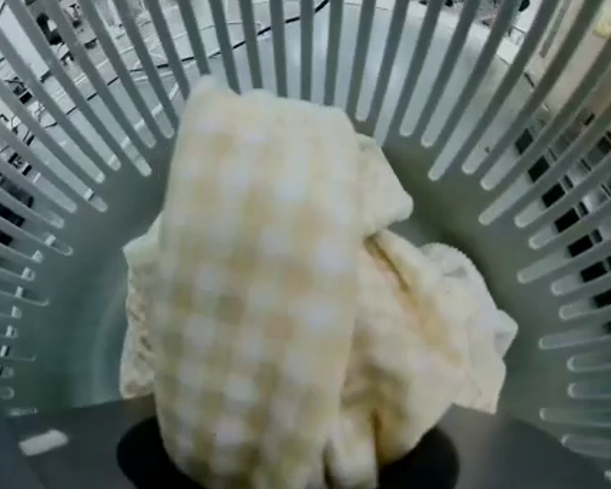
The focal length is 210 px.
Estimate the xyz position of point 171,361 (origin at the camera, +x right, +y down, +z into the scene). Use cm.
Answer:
(-3.9, 3.4, 5.1)

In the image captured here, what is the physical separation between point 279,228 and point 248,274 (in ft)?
0.047

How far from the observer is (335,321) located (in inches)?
2.06

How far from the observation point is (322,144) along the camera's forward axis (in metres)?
0.063

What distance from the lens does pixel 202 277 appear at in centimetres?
5.5

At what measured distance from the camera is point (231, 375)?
5.1 centimetres

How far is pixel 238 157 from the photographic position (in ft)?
0.191

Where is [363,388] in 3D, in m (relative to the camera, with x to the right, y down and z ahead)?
(0.019, 0.044, 0.058)

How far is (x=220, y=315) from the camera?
0.177 feet

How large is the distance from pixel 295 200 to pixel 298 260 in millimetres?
15

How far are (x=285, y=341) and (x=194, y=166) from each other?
5.5 centimetres

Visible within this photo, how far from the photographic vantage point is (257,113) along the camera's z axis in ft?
0.205

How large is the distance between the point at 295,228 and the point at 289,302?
0.74 inches

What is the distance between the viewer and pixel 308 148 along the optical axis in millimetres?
62

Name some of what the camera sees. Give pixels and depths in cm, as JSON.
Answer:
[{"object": "checked cloth", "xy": [258, 318], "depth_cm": 5.4}]
